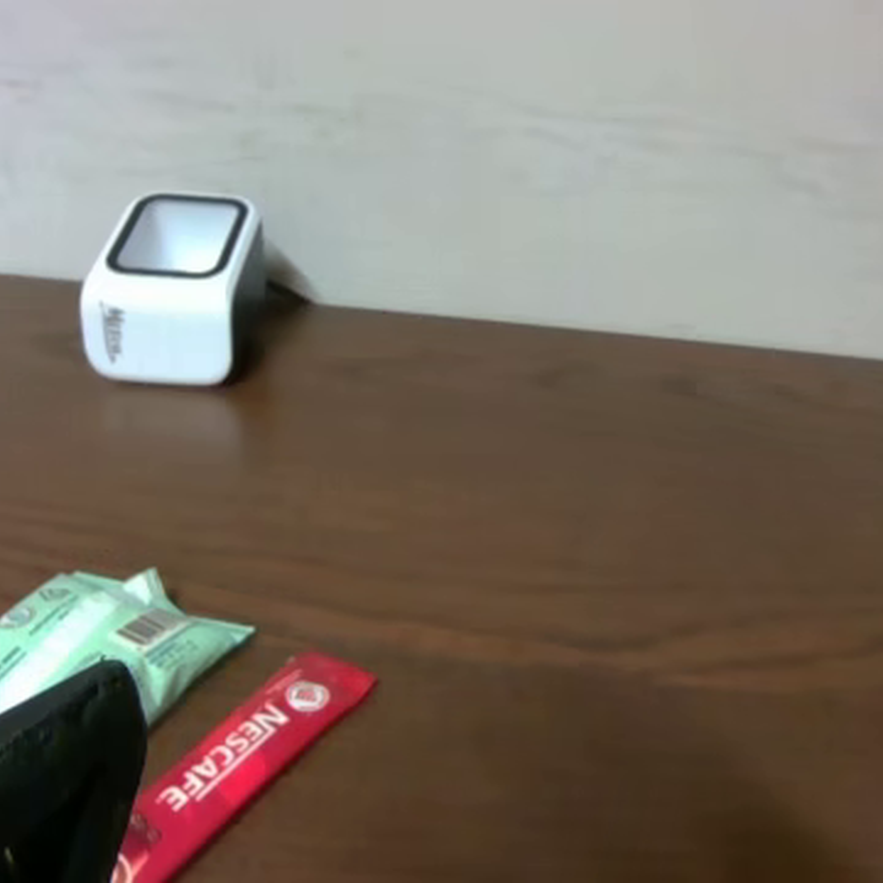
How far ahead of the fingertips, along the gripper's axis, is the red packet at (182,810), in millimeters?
~102 mm
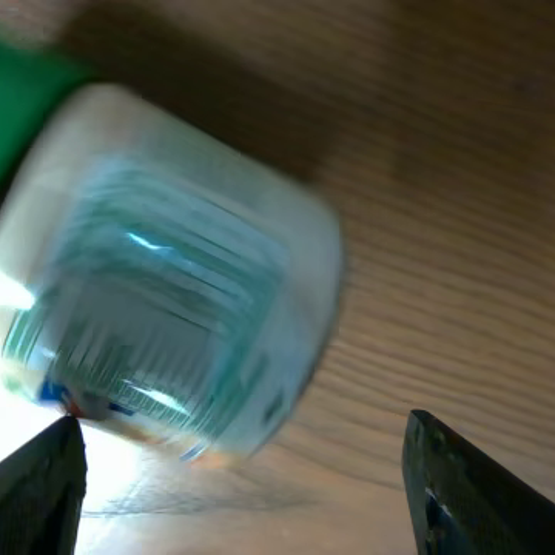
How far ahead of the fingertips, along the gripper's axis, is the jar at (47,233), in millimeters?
~11 mm
